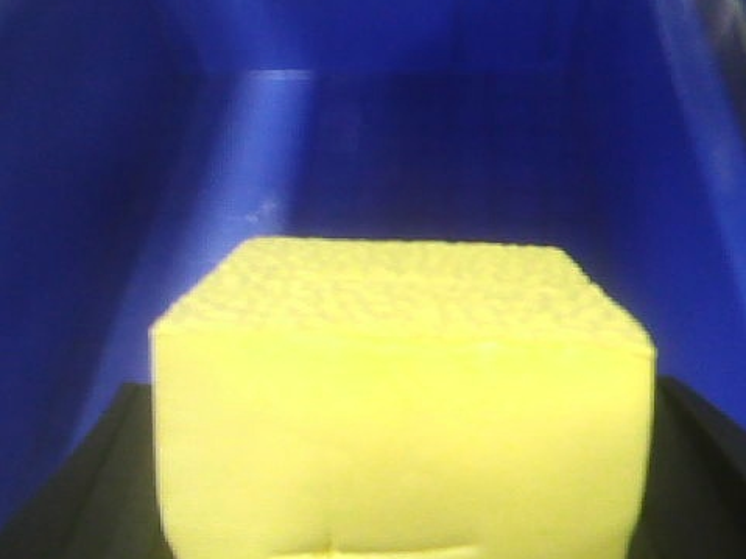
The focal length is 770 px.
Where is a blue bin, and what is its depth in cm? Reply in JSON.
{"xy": [413, 140], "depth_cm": 56.4}
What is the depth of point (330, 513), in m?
0.080
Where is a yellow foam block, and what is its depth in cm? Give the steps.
Pixel: (404, 436)
Edges: (154, 429), (651, 429)
Size in the image = 651 - 154 = 497 px
True size: about 5.2 cm
Depth = focal length * true size / size in the image = 770 * 5.2 / 497 = 8.1 cm
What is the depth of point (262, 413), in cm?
7.8
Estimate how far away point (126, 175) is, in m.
0.513
